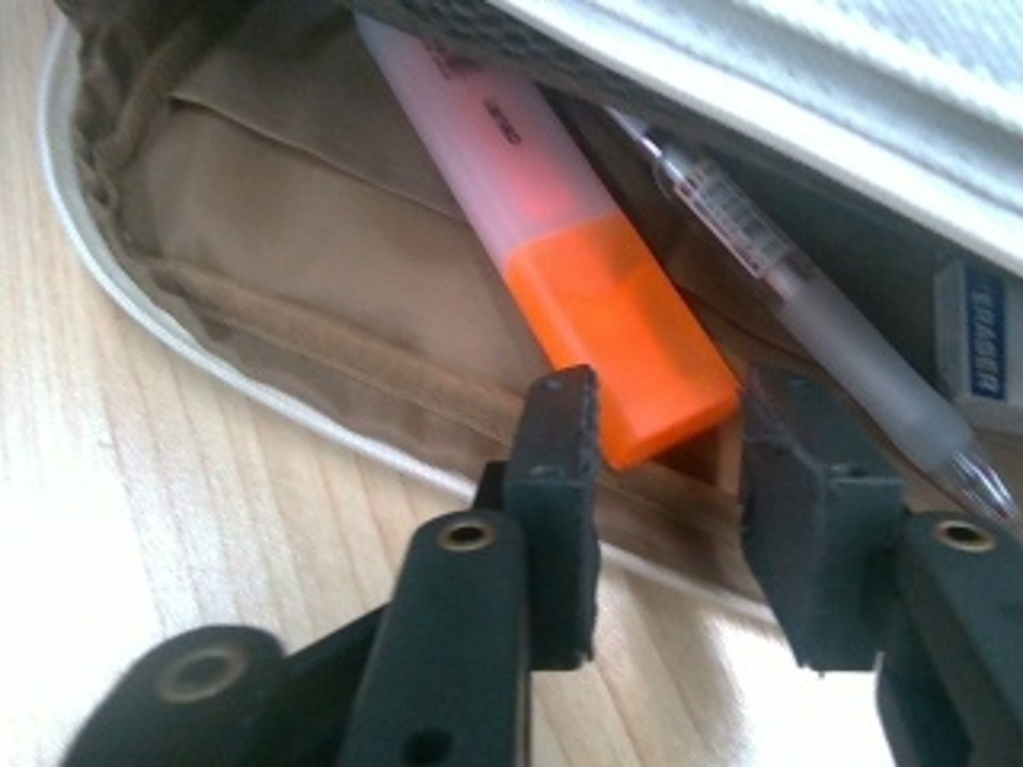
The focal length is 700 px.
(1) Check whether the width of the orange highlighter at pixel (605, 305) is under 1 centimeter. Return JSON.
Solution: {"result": false}
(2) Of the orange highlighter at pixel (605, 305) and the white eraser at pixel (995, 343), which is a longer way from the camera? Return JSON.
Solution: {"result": "white eraser"}
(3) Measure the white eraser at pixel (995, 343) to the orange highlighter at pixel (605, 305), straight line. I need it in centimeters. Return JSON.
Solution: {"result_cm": 7.4}
